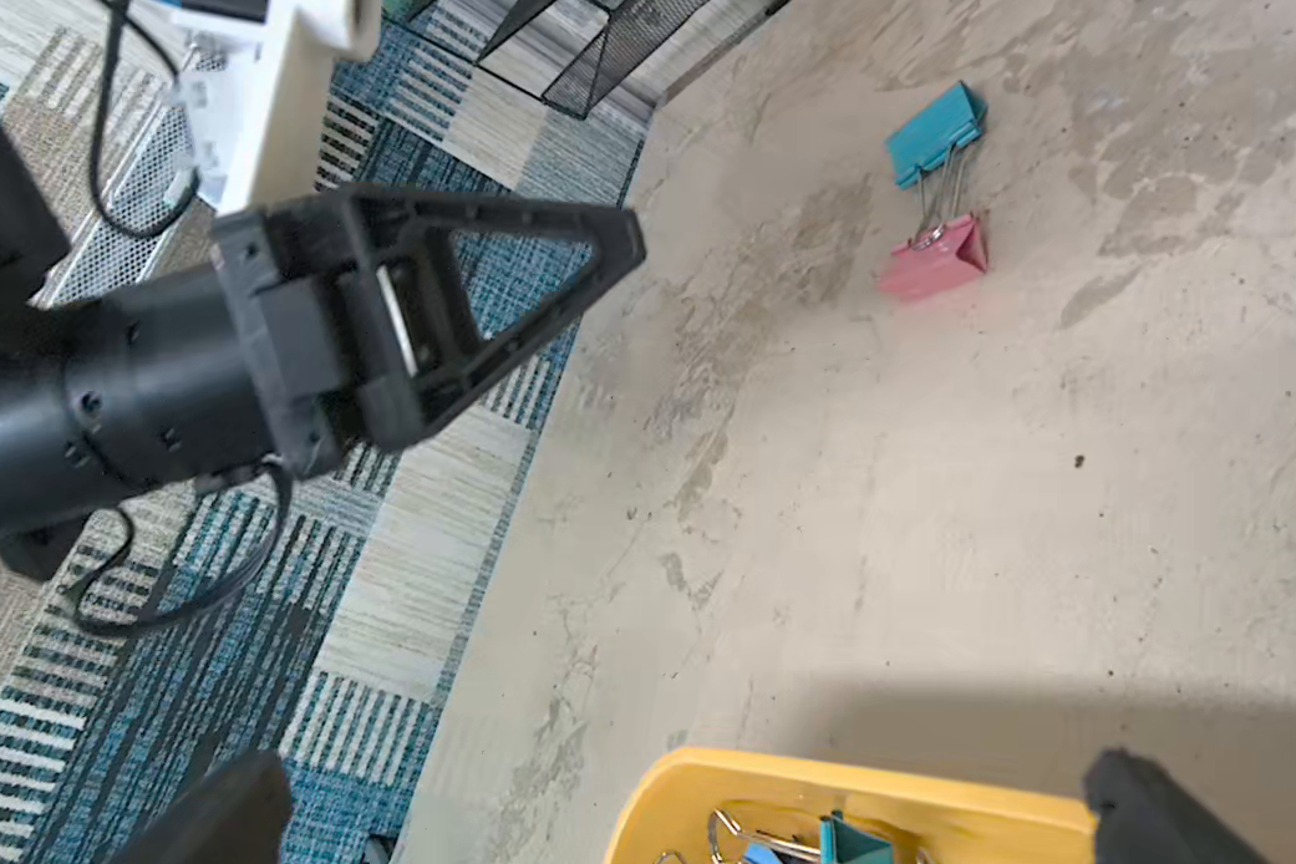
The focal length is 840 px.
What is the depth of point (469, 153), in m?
0.88
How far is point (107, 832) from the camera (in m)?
0.66
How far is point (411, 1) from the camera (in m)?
0.69
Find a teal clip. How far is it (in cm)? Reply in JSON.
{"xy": [862, 857], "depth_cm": 26.2}
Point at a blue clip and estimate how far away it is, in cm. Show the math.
Location: (944, 126)
Edges: (892, 165), (981, 100)
Span in pixels = sqrt((981 - 892)**2 + (165 - 100)**2) = 110 px
Real span ~ 5.3 cm
Distance from the camera = focal length * real span / span in pixels = 840 * 5.3 / 110 = 40.5 cm
